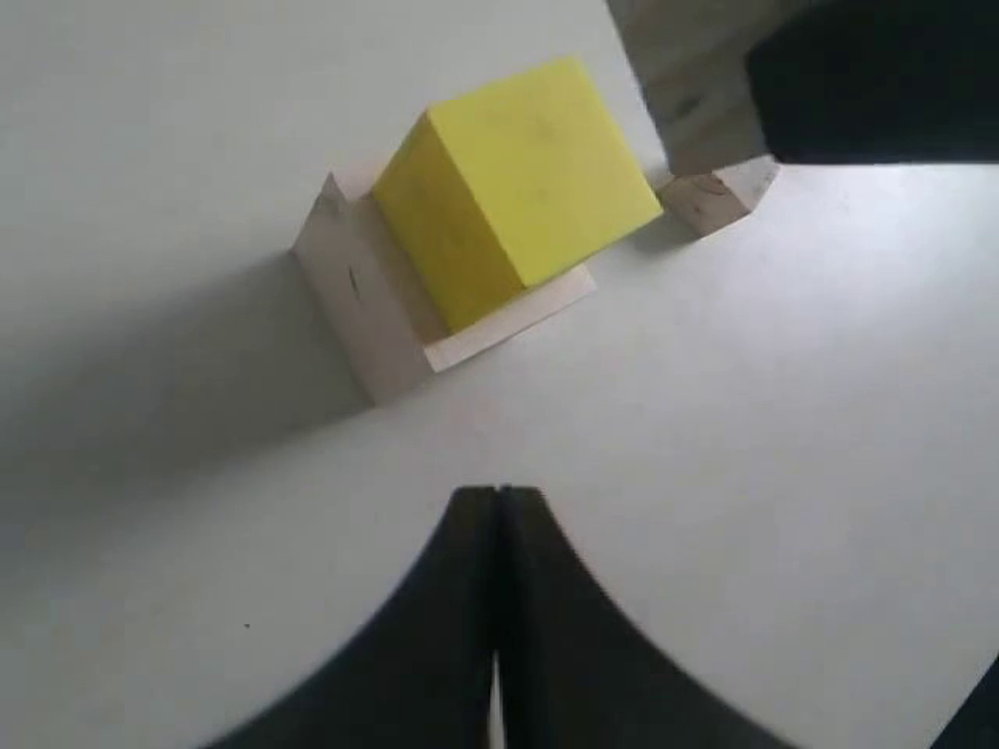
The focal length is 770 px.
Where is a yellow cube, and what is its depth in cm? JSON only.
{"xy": [515, 178], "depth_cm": 22.9}
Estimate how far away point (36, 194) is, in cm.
30.3
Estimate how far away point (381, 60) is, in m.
0.381
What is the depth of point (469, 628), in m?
0.078
